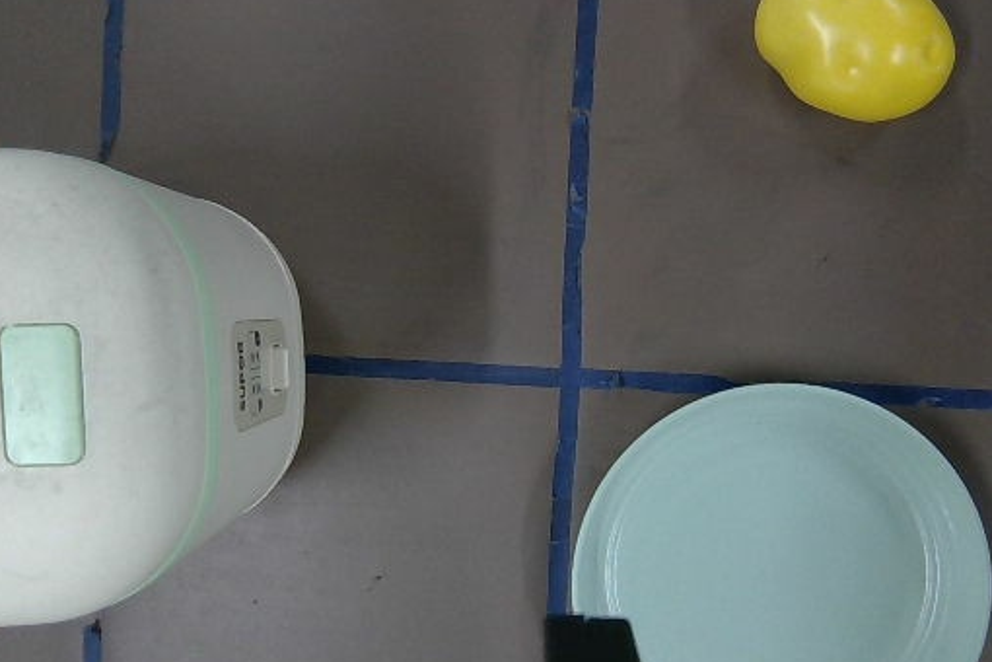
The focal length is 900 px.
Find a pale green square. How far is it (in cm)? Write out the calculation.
Position in the image: (41, 394)
Opposite edges: (38, 323), (45, 465)
Apparent size = √((45 - 38)² + (465 - 323)²) = 142 px
Physical size ≈ 4.5 cm
Distance from the camera = focal length × physical size / apparent size = 900 × 4.5 / 142 = 28.5 cm
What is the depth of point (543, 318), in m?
0.46
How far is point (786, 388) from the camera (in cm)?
43.4
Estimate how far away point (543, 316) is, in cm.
46.1
